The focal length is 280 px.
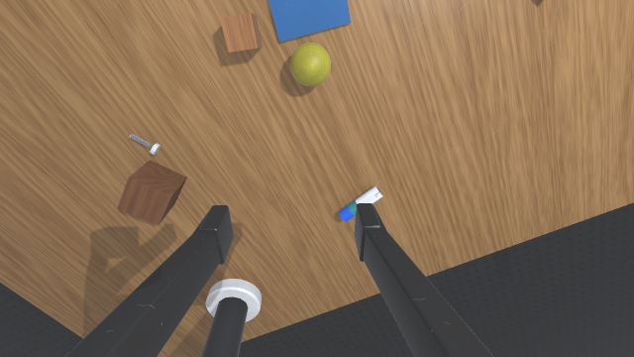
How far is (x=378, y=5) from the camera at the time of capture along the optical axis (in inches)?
11.43

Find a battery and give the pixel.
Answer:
(365, 197)

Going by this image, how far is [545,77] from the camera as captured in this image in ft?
1.08

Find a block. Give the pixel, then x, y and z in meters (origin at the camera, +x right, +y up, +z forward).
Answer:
(241, 32), at (-0.073, 0.142, 0.270)

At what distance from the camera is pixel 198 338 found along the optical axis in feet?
1.74

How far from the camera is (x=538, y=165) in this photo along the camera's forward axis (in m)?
0.39

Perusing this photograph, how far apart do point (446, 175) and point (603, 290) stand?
175.4 cm

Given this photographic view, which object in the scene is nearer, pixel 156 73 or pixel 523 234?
pixel 156 73

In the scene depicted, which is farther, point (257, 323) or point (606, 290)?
point (606, 290)

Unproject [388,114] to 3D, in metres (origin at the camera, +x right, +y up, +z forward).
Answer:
(0.089, 0.079, 0.344)

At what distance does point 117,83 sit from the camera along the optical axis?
1.037 ft

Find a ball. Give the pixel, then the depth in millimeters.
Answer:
(310, 64), 275 millimeters

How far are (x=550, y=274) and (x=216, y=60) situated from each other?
1.74 metres

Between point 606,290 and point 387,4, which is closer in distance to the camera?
point 387,4

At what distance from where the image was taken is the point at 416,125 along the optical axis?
35.2 centimetres

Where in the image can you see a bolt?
(147,144)

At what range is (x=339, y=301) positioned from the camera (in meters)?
0.50

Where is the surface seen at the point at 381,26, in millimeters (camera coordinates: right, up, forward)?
(70, 163, 299)

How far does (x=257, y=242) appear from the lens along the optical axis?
428mm

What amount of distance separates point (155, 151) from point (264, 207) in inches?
6.10

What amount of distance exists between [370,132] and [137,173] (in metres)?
0.29
